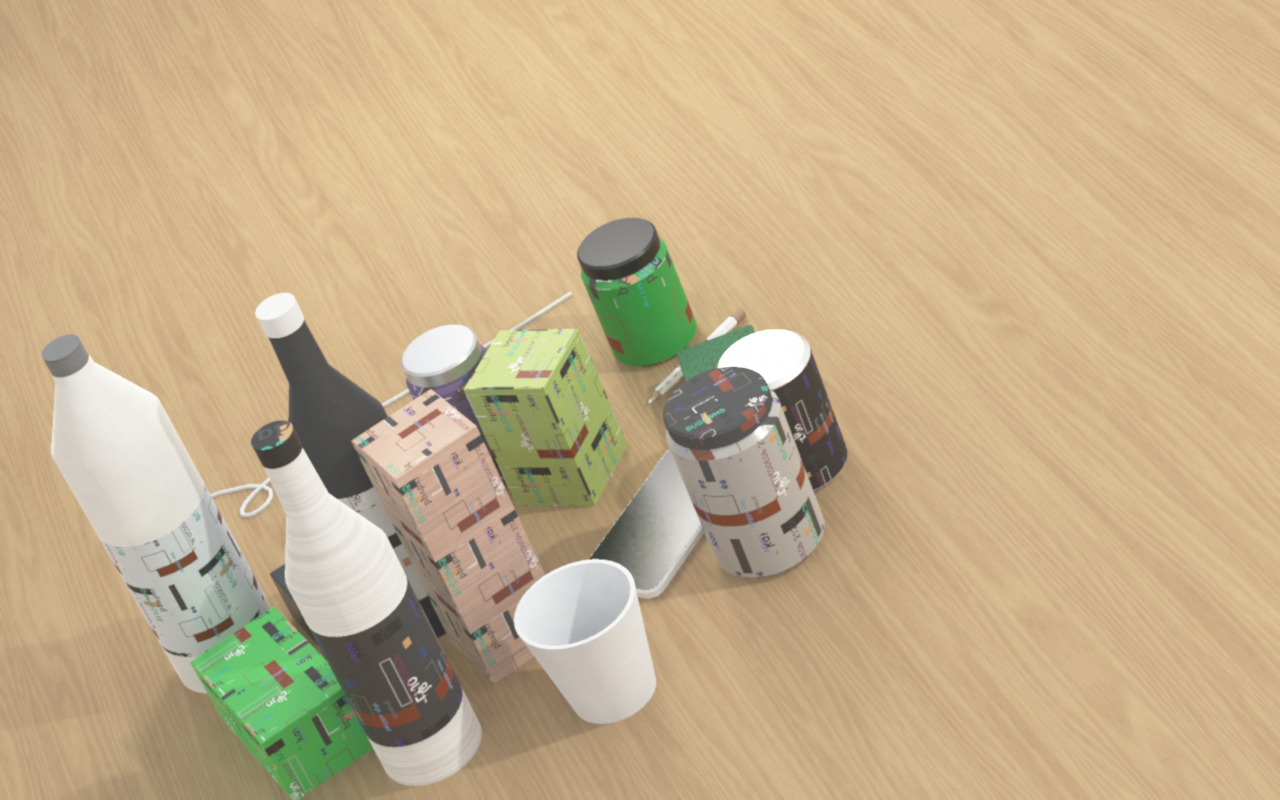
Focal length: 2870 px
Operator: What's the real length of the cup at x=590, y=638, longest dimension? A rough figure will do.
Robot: Roughly 0.1 meters
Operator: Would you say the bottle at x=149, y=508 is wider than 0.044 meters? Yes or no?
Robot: Yes
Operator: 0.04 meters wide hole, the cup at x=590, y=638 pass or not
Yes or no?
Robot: No
